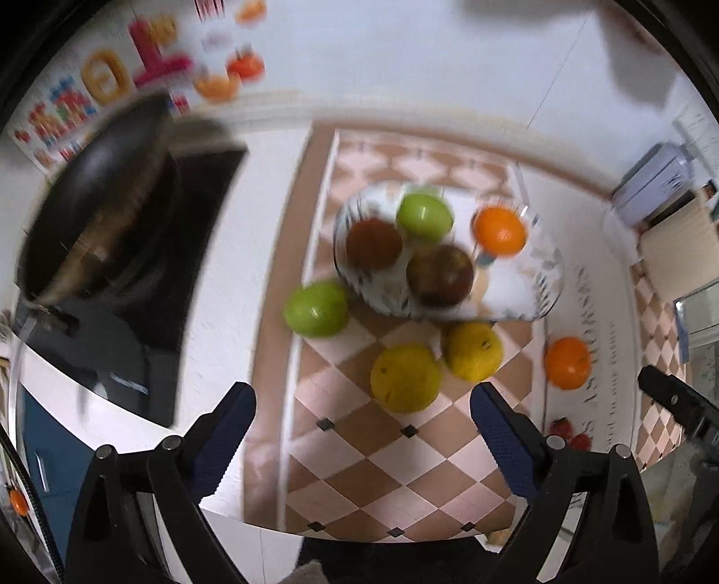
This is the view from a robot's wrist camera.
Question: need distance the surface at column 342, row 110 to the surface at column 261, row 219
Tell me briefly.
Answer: About 215 millimetres apart.

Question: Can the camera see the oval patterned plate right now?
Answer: Yes.

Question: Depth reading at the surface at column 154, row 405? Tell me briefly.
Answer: Looks like 238 millimetres.

